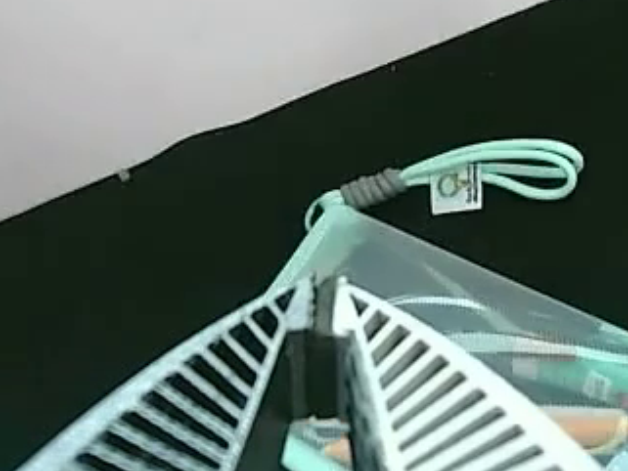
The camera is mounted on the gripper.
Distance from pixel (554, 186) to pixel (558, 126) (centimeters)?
4.1 cm.
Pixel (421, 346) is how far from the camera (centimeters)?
11.6 cm.
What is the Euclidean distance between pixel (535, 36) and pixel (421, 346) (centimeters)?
44.7 cm.
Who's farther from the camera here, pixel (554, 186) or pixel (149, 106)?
Pixel (149, 106).
